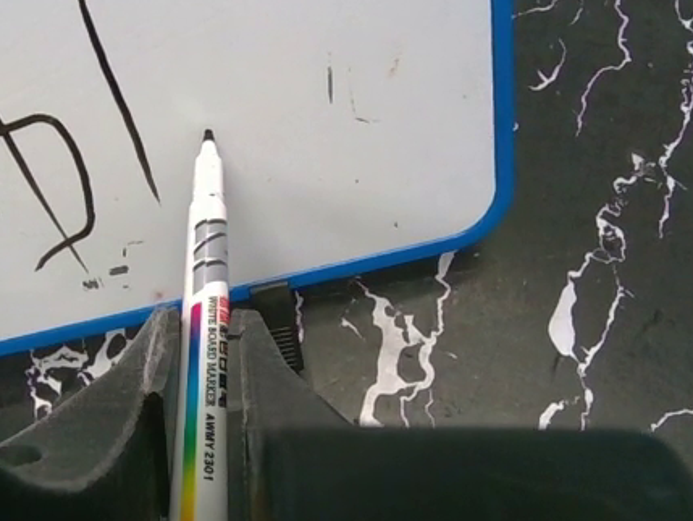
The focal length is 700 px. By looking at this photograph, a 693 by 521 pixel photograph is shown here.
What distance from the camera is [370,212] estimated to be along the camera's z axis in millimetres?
222

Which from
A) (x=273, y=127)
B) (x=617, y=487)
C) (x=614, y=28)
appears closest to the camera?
(x=617, y=487)

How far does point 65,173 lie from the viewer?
192 mm

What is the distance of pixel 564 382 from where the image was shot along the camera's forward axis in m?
0.24

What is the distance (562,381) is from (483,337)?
1.11 inches

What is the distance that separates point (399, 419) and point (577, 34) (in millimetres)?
173

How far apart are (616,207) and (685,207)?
2.3cm

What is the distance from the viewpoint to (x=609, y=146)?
0.28 meters

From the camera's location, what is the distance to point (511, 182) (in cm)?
23.1

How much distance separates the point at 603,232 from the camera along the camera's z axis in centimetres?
26.4

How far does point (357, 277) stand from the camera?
0.26 meters

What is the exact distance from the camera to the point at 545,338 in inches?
9.80

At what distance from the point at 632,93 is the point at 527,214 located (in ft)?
0.22

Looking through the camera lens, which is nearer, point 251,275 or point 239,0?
point 239,0

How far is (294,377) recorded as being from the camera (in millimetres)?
103

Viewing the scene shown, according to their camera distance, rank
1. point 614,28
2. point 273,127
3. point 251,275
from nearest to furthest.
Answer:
1. point 273,127
2. point 251,275
3. point 614,28

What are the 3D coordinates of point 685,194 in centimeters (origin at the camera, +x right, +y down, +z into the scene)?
(12.0, -2.4, 26.9)

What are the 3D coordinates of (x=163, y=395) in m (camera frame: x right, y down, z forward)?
(-0.026, 0.019, 0.097)

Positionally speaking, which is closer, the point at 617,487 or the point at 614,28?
the point at 617,487

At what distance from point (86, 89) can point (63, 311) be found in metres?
0.07

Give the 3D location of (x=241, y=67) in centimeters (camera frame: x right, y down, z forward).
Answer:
(-2.9, -5.3, 19.0)

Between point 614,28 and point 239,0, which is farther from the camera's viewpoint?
point 614,28

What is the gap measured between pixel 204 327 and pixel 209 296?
13mm
